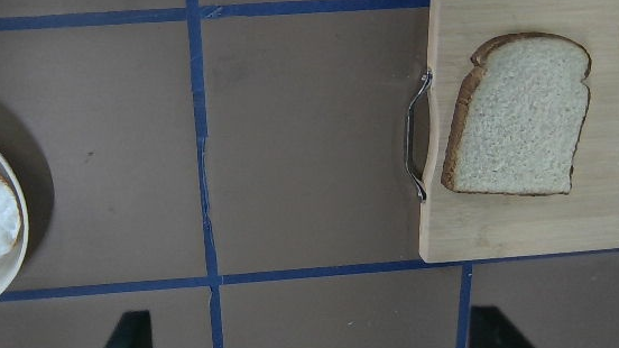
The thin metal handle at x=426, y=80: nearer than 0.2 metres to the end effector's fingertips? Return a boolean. false
